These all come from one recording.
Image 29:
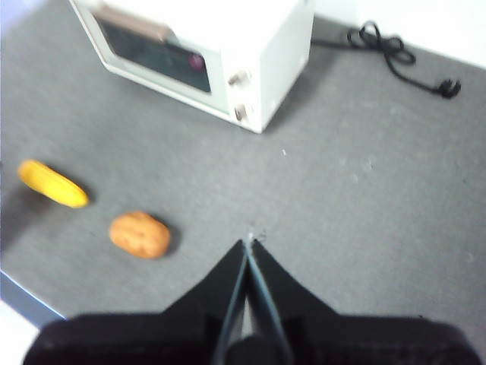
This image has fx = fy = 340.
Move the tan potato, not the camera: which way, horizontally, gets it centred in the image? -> right
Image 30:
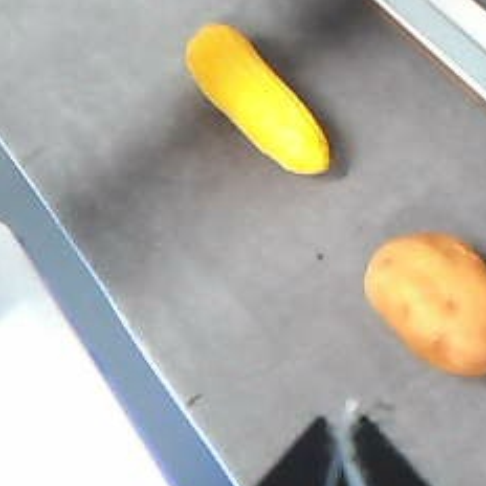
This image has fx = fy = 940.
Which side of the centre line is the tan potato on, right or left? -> right
